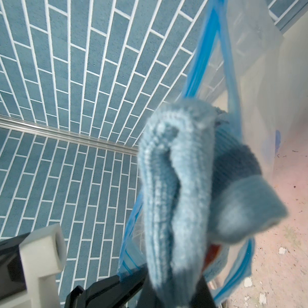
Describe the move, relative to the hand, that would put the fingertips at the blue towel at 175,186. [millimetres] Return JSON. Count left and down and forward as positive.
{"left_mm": -1, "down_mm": -49, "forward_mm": -6}

